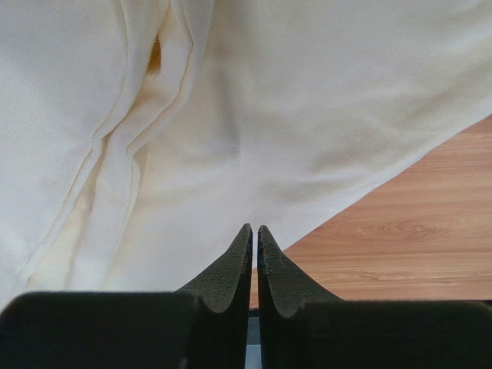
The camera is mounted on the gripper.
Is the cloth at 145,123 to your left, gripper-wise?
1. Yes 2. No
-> 1.
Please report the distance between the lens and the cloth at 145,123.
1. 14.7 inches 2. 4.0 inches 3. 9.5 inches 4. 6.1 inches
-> 4.
